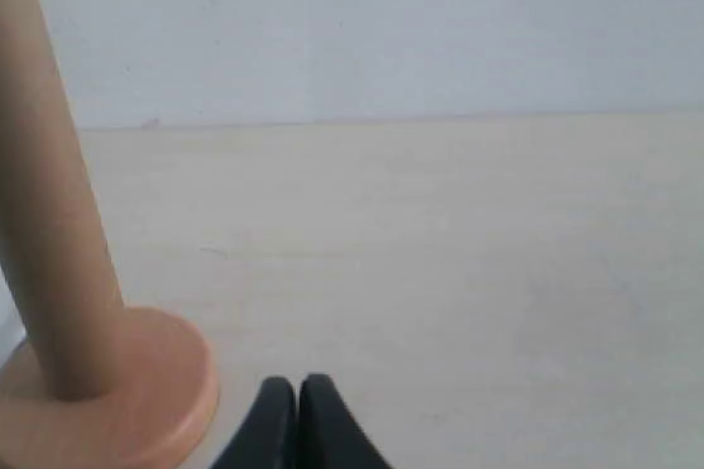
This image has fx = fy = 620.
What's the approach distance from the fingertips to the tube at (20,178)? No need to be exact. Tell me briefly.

About 154 millimetres.

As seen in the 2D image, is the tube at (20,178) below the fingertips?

No.

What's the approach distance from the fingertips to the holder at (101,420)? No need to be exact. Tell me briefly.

About 171 millimetres.

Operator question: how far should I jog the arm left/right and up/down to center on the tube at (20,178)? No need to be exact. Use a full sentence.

Move 114 millimetres to the left and 11 millimetres up to align with the tube at (20,178).

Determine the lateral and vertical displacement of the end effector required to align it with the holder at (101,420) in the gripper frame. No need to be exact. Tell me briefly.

Move 100 millimetres to the left and 119 millimetres down.

